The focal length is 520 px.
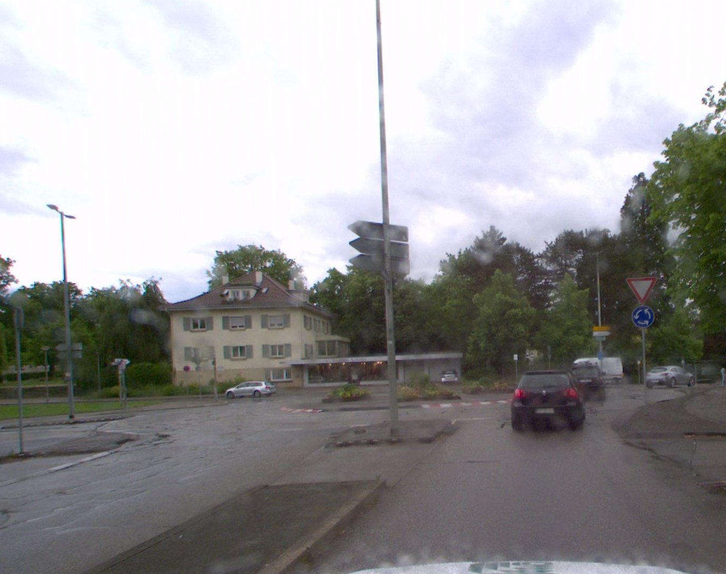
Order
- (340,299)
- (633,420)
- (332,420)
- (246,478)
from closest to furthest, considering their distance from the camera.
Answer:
(246,478) < (633,420) < (332,420) < (340,299)

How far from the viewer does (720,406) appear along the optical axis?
1291 cm

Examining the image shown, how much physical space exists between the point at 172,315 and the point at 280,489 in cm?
5891

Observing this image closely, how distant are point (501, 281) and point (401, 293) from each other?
26.5 metres

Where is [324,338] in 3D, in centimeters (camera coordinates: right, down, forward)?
(-402, 626, 6546)

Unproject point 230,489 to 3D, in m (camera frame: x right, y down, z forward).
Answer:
(-1.74, 2.74, 7.50)

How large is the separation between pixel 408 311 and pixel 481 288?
19164 millimetres

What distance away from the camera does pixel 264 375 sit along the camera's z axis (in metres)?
60.4

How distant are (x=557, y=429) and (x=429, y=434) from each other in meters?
3.07

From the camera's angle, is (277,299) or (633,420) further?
(277,299)

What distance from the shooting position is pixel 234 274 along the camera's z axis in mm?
82264

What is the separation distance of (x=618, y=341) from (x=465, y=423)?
44.4 metres

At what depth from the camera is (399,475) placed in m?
7.44

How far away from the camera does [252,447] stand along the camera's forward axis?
39.9 ft

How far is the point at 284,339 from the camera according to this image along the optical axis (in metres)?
60.4

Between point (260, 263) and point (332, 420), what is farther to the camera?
point (260, 263)

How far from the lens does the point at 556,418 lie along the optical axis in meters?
10.9

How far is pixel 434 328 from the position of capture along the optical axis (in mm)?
71989

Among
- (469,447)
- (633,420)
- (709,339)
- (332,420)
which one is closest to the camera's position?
(469,447)

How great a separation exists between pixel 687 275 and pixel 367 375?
40.6 meters

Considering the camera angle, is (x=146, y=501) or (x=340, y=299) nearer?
(x=146, y=501)

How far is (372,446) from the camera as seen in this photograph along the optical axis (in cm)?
1047

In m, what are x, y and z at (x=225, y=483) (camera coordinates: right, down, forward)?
(-1.92, 2.84, 8.01)
